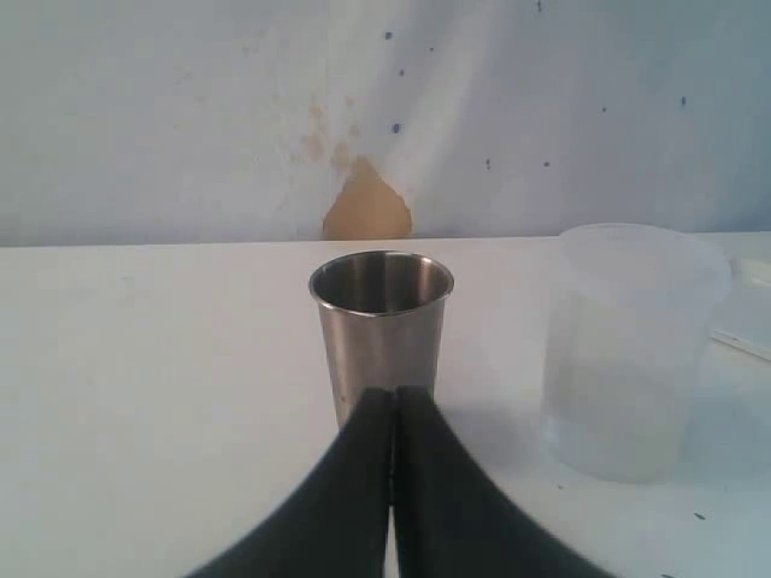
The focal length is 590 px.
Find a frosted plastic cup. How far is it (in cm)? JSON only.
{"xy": [639, 288], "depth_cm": 31.7}
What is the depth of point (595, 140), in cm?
70.3
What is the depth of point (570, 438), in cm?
37.4
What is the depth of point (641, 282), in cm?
32.1
